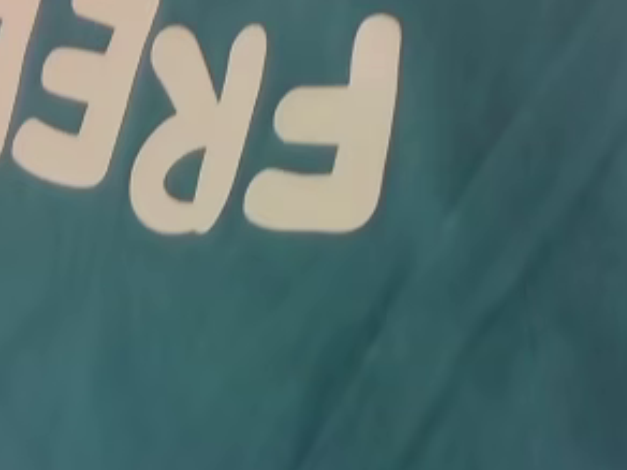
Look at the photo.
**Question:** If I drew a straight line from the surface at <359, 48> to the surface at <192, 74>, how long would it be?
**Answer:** About 47 millimeters.

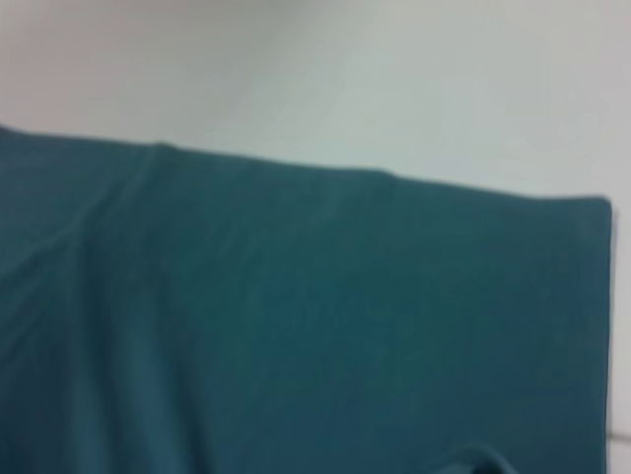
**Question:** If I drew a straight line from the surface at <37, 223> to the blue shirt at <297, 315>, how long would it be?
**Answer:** About 224 millimeters.

